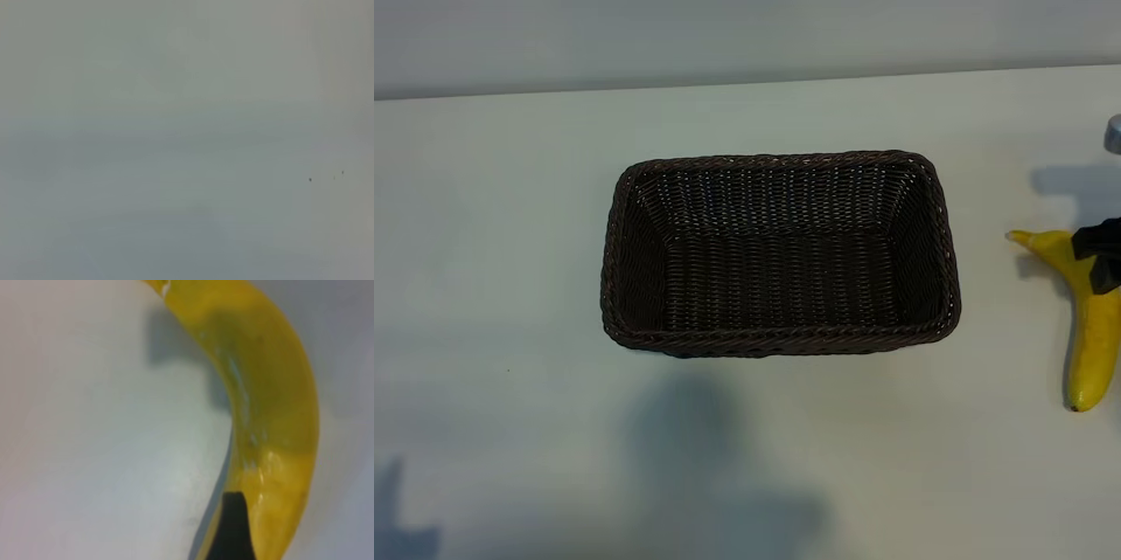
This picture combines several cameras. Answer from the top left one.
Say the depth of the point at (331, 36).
0.403 metres from the camera.
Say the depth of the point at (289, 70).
0.388 metres from the camera.
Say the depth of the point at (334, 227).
0.333 metres from the camera.
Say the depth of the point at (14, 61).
0.390 metres from the camera.
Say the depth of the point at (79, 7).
0.414 metres from the camera.
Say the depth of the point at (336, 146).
0.360 metres from the camera.
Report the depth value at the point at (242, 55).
Its depth is about 0.394 metres.
